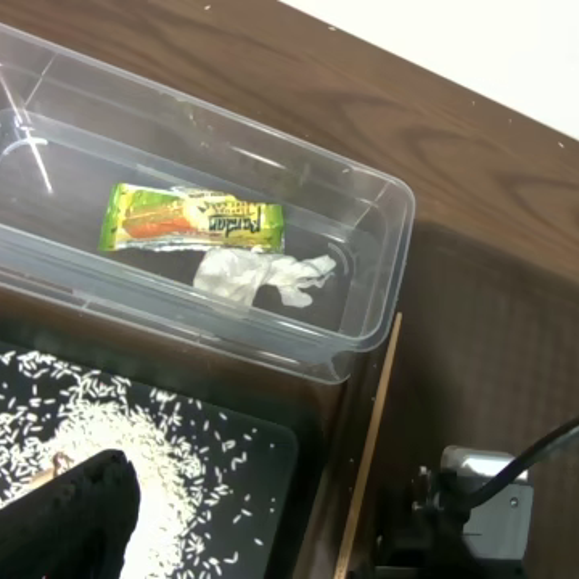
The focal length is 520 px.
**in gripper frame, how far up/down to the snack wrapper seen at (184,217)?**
5.7cm down.

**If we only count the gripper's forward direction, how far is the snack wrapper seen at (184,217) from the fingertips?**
About 32.1cm.

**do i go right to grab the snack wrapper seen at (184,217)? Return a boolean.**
false

